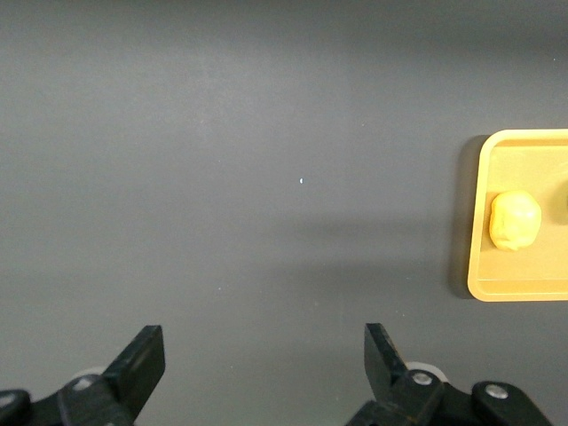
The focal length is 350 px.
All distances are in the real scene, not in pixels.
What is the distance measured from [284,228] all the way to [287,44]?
269 millimetres

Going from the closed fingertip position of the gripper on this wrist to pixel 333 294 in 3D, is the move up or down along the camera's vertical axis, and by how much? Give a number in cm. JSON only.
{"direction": "down", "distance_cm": 6.5}

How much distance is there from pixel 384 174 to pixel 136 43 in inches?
16.07

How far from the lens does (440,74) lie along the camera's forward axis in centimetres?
49.4

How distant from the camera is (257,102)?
0.502 m

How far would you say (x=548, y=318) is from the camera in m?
0.574

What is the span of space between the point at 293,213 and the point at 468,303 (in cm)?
32.9

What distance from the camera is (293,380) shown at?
598 millimetres

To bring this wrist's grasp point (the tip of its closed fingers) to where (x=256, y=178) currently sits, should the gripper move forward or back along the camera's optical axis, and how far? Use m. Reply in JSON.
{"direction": "forward", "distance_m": 0.361}

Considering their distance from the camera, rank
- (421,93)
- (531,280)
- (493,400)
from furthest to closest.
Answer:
1. (531,280)
2. (421,93)
3. (493,400)

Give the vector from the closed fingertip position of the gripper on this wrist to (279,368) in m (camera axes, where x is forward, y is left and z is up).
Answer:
(0.429, 0.003, -0.201)

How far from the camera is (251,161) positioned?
52.0 centimetres

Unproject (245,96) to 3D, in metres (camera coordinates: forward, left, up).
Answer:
(0.500, 0.060, 0.176)

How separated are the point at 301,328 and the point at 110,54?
51.2cm

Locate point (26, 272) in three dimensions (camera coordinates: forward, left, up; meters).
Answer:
(0.556, 0.425, -0.090)

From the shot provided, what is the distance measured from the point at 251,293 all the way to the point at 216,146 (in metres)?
0.240

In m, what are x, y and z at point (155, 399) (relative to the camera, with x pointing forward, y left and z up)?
(0.606, 0.233, -0.325)

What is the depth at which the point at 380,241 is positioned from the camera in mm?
546

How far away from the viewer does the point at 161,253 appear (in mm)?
550

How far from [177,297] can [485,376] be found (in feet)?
1.808

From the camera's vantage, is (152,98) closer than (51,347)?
Yes

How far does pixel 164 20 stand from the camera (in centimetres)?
47.9

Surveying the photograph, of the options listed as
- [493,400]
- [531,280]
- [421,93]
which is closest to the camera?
[493,400]

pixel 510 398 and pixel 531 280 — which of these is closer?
pixel 510 398

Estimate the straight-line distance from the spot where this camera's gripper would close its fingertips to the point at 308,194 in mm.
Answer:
381

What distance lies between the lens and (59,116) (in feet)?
1.659

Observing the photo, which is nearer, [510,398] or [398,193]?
[510,398]
